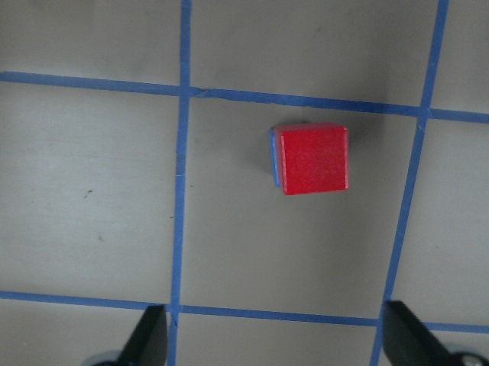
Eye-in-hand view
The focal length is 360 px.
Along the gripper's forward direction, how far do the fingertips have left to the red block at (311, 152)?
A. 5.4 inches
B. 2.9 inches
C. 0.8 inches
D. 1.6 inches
A
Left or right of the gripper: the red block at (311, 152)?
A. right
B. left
A
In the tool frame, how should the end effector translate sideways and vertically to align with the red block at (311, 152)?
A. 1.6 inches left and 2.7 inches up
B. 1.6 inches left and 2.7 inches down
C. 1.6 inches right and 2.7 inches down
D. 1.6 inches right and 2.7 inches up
D
